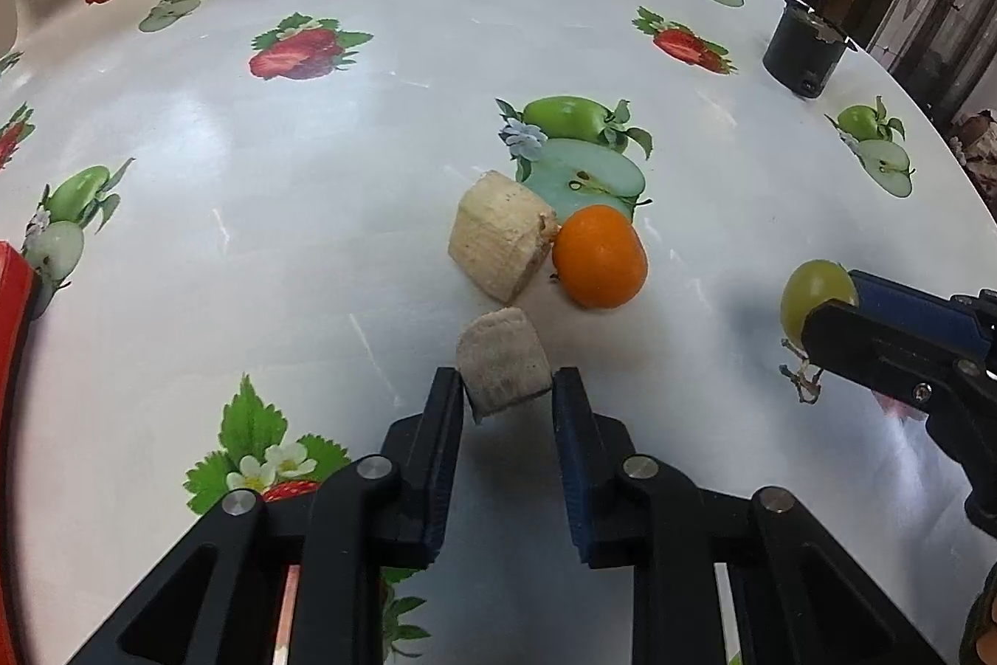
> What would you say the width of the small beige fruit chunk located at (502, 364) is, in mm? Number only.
23
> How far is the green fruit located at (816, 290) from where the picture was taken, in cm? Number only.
10.8
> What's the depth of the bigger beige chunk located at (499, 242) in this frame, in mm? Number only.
136
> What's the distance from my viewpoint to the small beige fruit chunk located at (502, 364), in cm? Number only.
11.7
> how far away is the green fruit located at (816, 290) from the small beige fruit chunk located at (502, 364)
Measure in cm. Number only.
9.2
